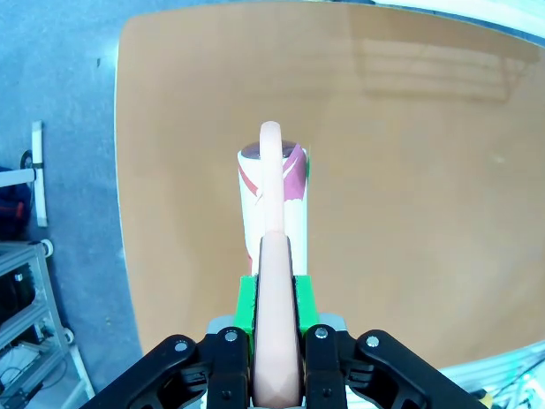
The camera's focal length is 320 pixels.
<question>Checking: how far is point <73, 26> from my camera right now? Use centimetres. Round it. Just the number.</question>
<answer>113</answer>
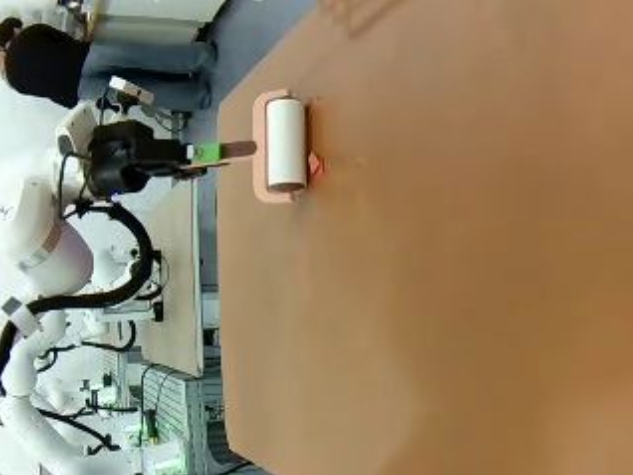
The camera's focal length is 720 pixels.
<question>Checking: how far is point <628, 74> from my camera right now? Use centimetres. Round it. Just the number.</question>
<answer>41</answer>
